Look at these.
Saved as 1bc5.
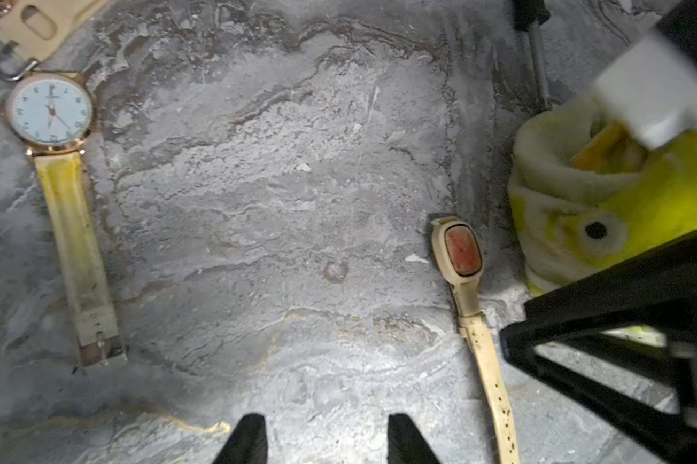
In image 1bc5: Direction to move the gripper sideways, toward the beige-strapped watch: right.
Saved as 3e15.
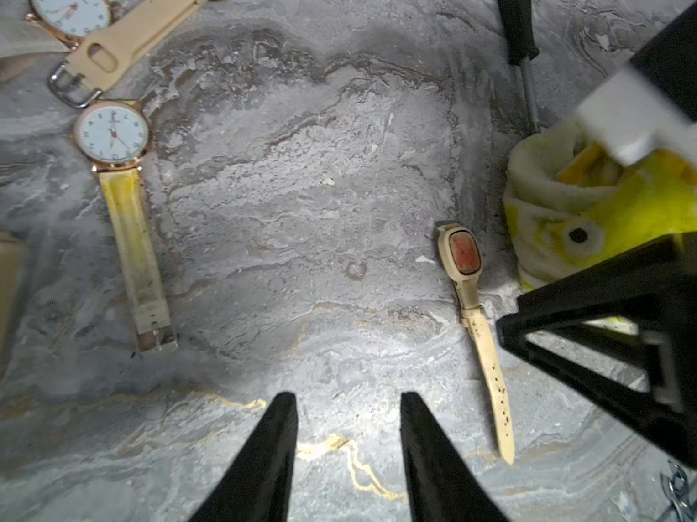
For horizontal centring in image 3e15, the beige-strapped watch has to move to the left.
